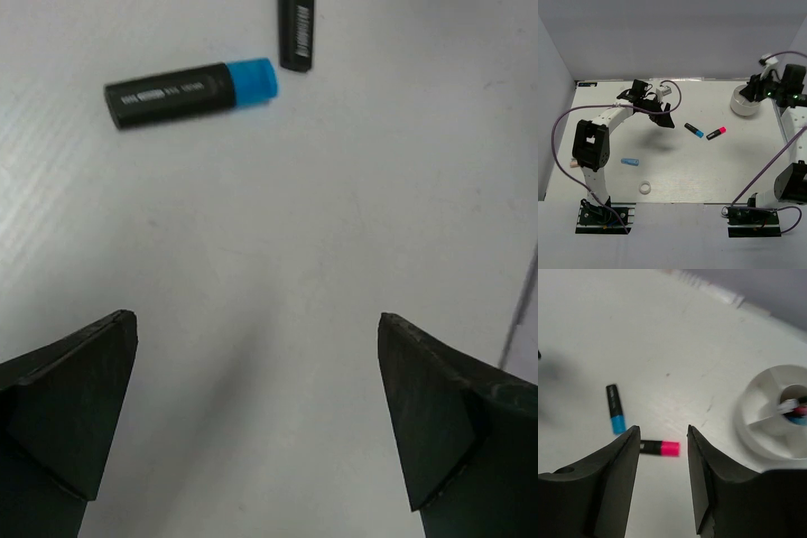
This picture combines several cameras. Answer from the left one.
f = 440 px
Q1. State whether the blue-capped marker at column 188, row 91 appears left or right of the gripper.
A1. Left.

